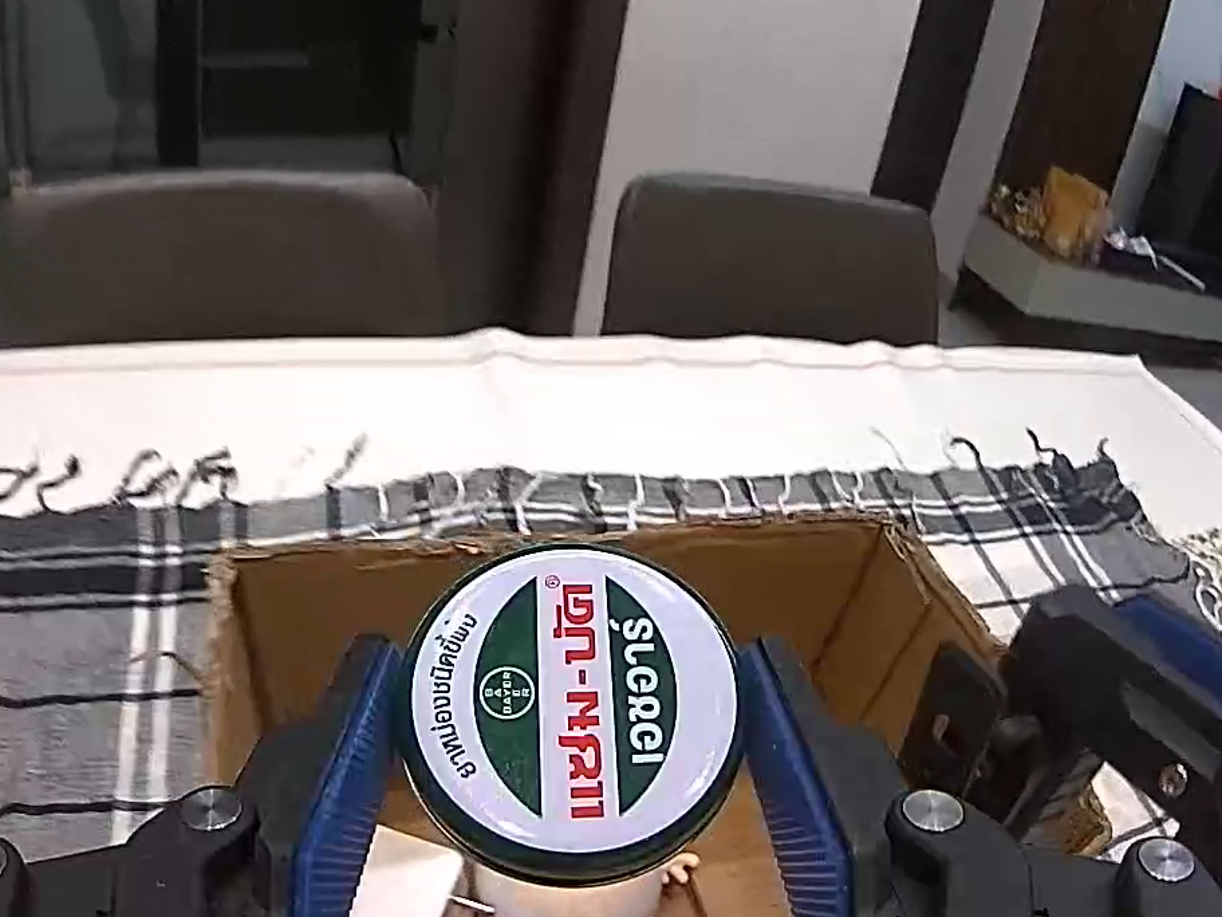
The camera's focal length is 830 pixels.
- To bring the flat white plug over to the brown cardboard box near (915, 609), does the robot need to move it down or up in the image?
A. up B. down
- A
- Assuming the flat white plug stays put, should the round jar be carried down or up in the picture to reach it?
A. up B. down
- B
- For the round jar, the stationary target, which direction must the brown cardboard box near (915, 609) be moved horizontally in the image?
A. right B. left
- B
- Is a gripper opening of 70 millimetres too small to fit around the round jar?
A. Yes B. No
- B
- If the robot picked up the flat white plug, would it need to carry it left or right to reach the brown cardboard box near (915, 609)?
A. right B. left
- A
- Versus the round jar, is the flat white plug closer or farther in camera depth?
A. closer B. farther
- B
